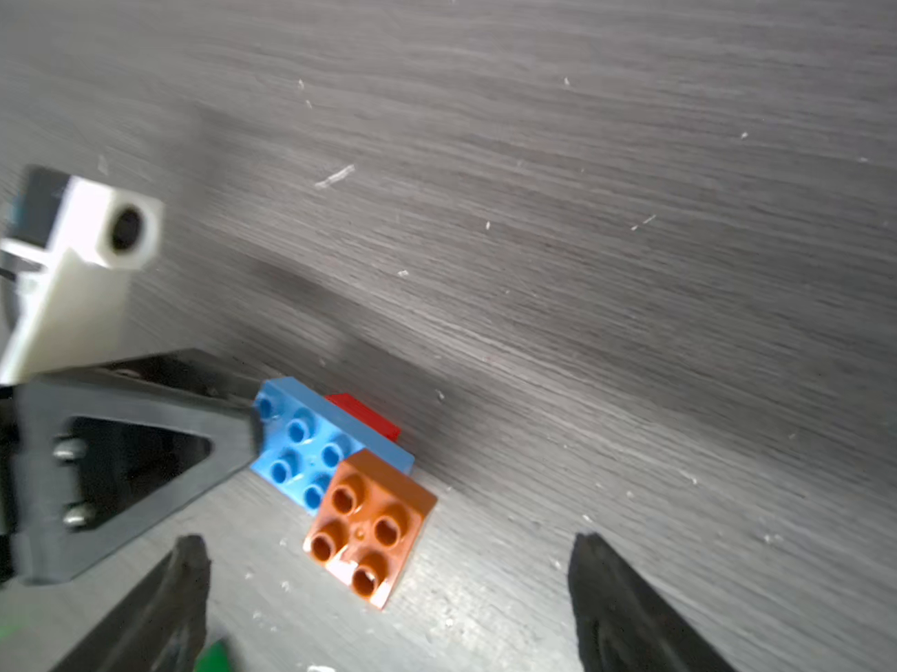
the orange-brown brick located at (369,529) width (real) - 3 cm
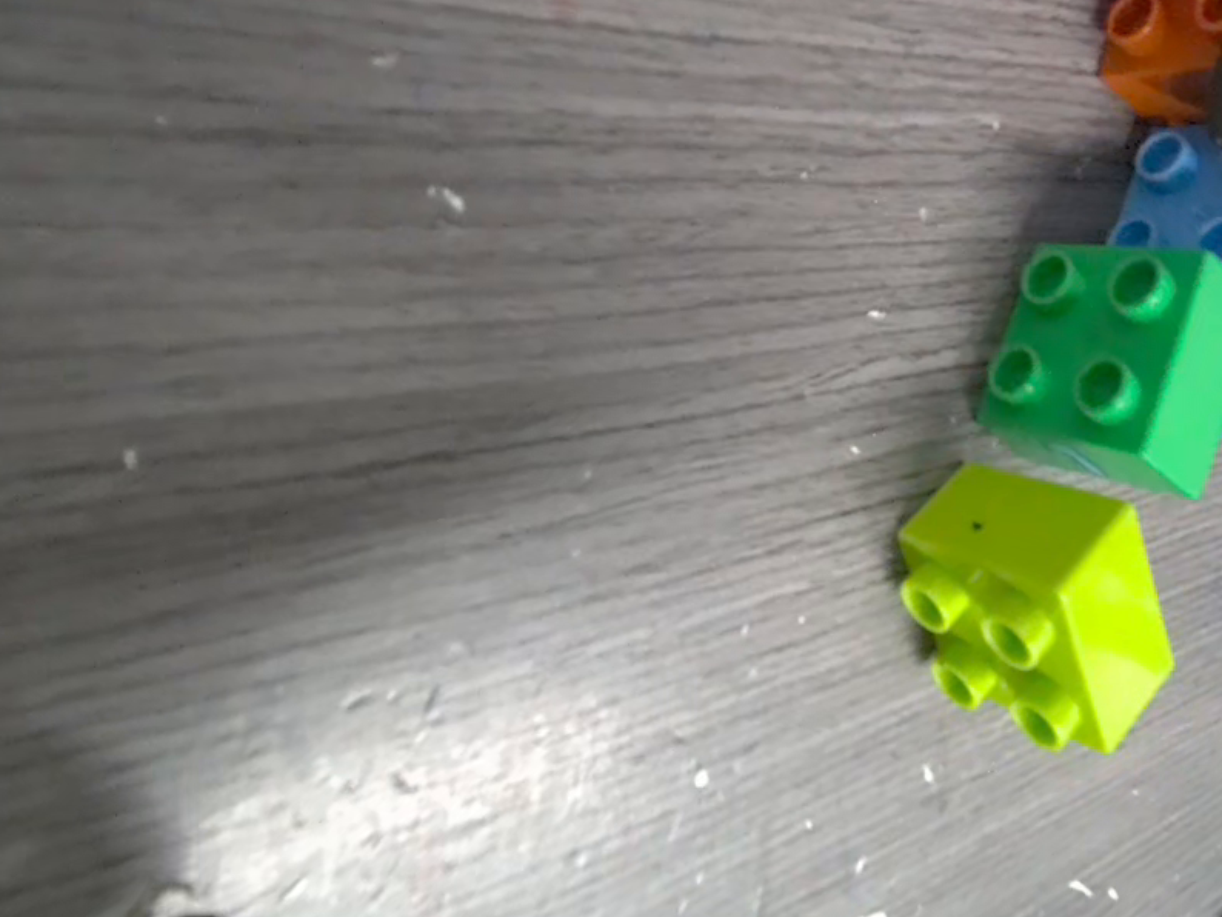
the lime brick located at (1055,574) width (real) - 4 cm
